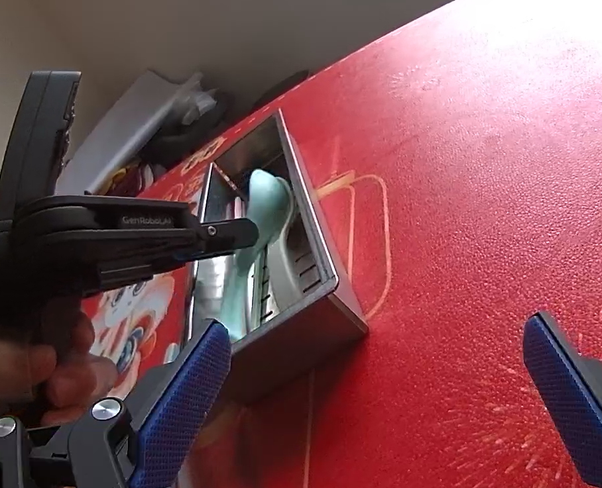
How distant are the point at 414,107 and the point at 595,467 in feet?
0.994

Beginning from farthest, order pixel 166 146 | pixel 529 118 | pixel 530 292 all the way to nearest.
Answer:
pixel 166 146
pixel 529 118
pixel 530 292

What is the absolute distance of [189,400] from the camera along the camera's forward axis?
0.310 ft

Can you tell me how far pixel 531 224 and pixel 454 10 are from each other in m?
0.398

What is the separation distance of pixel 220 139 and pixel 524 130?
0.514 m

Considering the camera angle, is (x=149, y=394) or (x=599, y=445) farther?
(x=149, y=394)

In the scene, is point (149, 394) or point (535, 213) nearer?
point (149, 394)

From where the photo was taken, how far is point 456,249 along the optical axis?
0.189 metres

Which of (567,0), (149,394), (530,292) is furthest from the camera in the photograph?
(567,0)

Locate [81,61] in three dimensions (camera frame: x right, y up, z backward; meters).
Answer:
(-0.891, 0.678, -1.323)

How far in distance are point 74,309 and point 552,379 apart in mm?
185

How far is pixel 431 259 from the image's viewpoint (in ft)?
0.643

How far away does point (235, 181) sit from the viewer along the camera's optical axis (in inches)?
16.90

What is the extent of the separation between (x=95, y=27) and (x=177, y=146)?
664 mm

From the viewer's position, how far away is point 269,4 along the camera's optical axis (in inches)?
44.49

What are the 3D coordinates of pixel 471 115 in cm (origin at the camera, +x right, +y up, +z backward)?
(11.7, 8.9, -25.7)

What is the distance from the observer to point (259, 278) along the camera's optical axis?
257mm

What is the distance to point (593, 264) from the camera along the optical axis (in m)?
0.133

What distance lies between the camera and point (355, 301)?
7.99 inches

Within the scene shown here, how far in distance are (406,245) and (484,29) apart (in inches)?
10.96

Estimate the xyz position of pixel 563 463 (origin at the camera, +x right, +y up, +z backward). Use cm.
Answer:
(7.9, -7.3, -9.7)

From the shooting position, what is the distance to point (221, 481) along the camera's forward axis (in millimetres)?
184

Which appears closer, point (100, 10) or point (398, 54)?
point (398, 54)
